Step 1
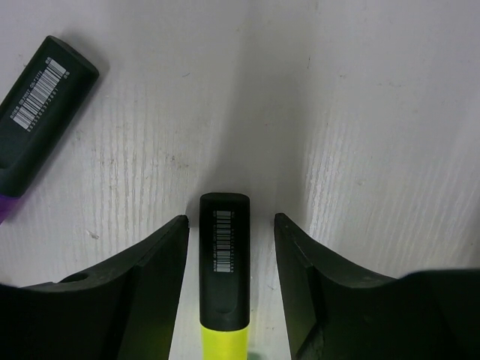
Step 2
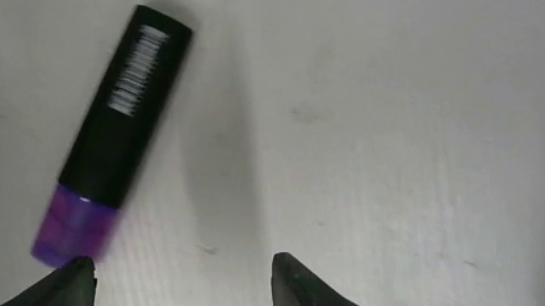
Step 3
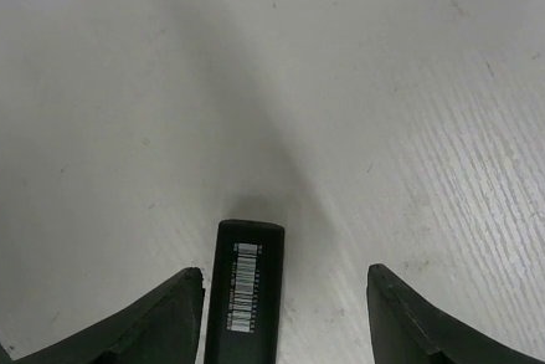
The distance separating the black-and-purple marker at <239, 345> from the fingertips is 43 mm.
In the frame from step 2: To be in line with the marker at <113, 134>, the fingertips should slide 27 mm left.
